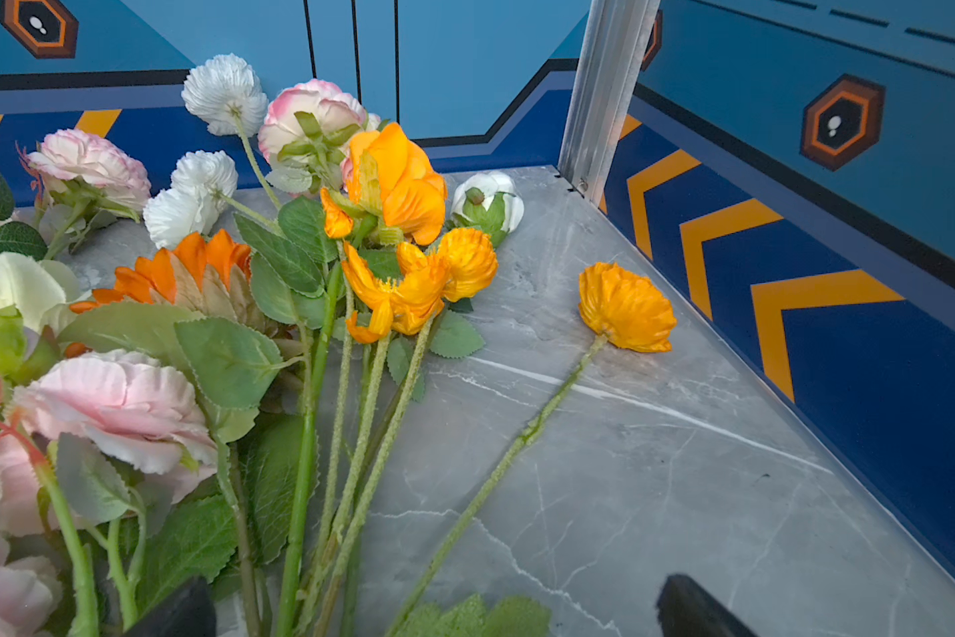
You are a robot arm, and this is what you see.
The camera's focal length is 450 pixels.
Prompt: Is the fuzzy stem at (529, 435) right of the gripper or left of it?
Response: right

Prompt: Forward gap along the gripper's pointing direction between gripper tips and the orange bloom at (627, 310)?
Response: around 16.7 centimetres

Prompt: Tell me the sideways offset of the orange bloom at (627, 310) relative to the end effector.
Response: right by 10.9 centimetres

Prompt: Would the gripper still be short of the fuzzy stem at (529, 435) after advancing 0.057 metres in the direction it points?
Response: yes

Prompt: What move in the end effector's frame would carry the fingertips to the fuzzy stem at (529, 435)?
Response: right by 4.9 centimetres, then down by 5.4 centimetres, then forward by 12.0 centimetres

